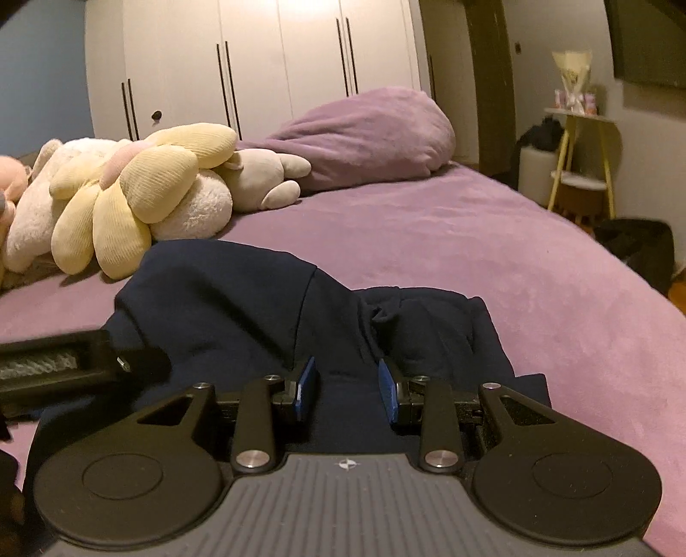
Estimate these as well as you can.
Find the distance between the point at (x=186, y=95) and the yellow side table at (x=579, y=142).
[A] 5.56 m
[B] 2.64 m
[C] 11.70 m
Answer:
B
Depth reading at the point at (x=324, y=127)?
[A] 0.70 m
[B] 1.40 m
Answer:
A
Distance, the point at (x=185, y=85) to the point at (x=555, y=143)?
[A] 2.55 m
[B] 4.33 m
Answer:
A
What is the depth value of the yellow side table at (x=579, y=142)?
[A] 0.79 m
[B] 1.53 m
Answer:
B
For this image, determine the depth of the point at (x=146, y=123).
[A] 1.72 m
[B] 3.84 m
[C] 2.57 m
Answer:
A
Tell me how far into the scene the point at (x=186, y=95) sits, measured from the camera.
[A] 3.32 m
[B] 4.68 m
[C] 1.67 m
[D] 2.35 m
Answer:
C
